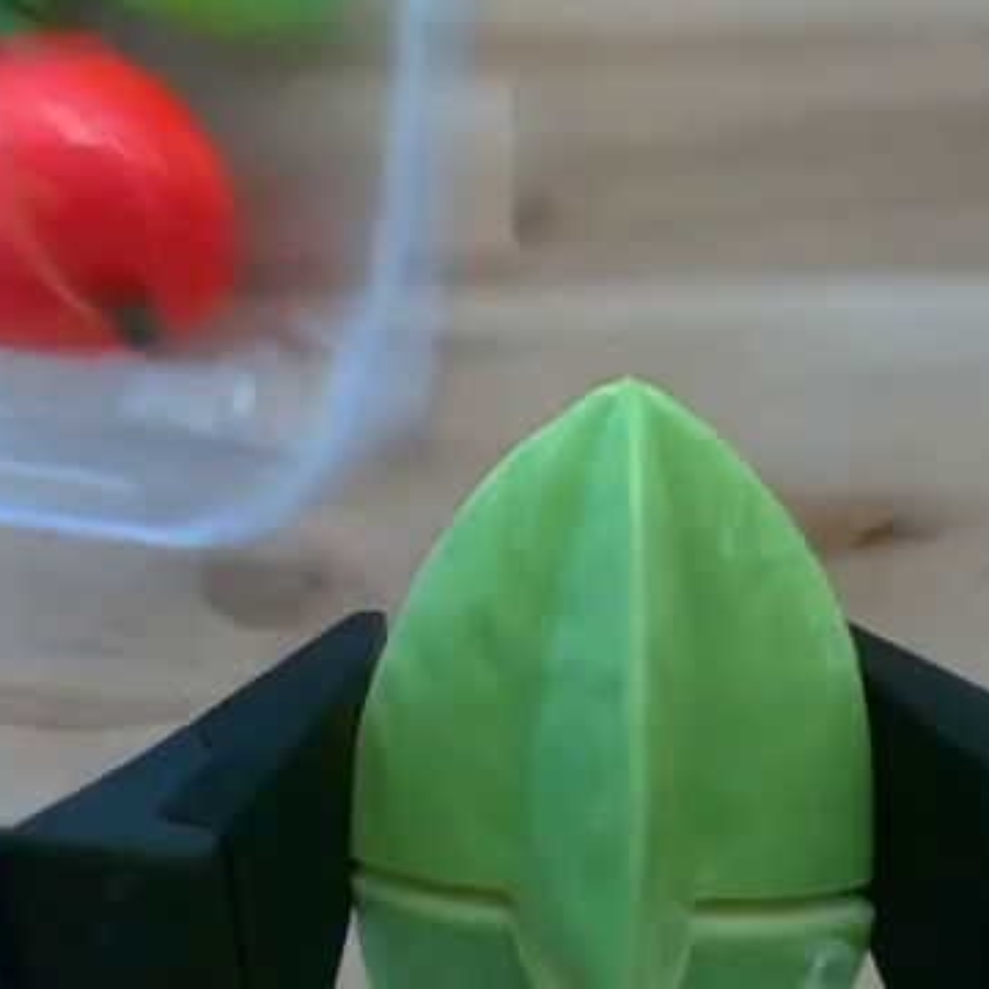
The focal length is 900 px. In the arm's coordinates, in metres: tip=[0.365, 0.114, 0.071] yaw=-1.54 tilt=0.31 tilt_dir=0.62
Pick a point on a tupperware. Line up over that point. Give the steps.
Tupperware: at (402, 303)
Spot straight below the gripper: (594, 653)
Error right in the picture ~ -0.048 m
Error up in the picture ~ 0.052 m
Picture right, in the arm's axes = (cos(yaw), sin(yaw)) = (cos(-1.54), sin(-1.54)) = (0.031, -1.000)
Picture up, in the arm's axes = (-sin(yaw), cos(yaw)) = (1.000, 0.031)
Move = error right * picture right + error up * picture up = -0.048 * (0.031, -1.000) + 0.052 * (1.000, 0.031) = (0.051, 0.050) m
Goal = tip + move = (0.365, 0.114) + (0.051, 0.050) = (0.416, 0.164) m
Distance to move = sqrt(0.051**2 + 0.050**2) = 0.071 m
Lined up to begin with (within 0.02 m)? 0.071 >= 0.02, so no
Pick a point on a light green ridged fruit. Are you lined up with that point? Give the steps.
Light green ridged fruit: at (614, 685)
Spot straight below the gripper: (594, 653)
Error right in the picture ~ 0.004 m
Error up in the picture ~ 0.006 m (measured parallel to the ground, though from here the point appears below the landing spot)
Picture right, in the arm's axes = (cos(yaw), sin(yaw)) = (cos(-1.54), sin(-1.54)) = (0.031, -1.000)
Picture up, in the arm's axes = (-sin(yaw), cos(yaw)) = (1.000, 0.031)
Move = error right * picture right + error up * picture up = 0.004 * (0.031, -1.000) + 0.006 * (1.000, 0.031) = (0.006, -0.004) m
Goal = tip + move = (0.365, 0.114) + (0.006, -0.004) = (0.371, 0.110) m
Distance to move = sqrt(0.006**2 + (-0.004)**2) = 0.007 m
Lined up (within 0.02 m)? 0.007 < 0.02, so yes
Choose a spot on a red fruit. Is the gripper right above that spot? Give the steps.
Red fruit: at (59, 190)
Spot straight below the gripper: (594, 653)
Error right in the picture ~ -0.105 m
Error up in the picture ~ 0.070 m
Picture right, in the arm's axes = (cos(yaw), sin(yaw)) = (cos(-1.54), sin(-1.54)) = (0.031, -1.000)
Picture up, in the arm's axes = (-sin(yaw), cos(yaw)) = (1.000, 0.031)
Move = error right * picture right + error up * picture up = -0.105 * (0.031, -1.000) + 0.070 * (1.000, 0.031) = (0.067, 0.107) m
Goal = tip + move = (0.365, 0.114) + (0.067, 0.107) = (0.432, 0.221) m
Distance to move = sqrt(0.067**2 + 0.107**2) = 0.126 m
Lined up (within 0.02 m)? 0.126 >= 0.02, so no
